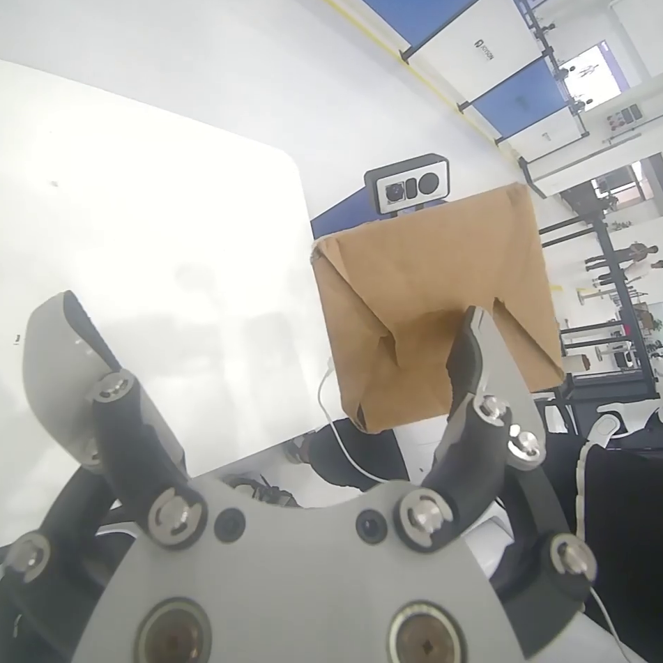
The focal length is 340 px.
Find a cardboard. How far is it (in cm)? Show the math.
Pixel: (397, 283)
Edge pixels: (329, 337), (547, 282)
Size in the image = √((547 - 329)² + (337 - 282)²) = 225 px
True size ≈ 9.3 cm
Depth = focal length · true size / size in the image = 340 · 9.3 / 225 = 14.1 cm
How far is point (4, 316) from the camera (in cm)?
36.0
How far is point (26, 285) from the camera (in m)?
0.383
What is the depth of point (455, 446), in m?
0.077
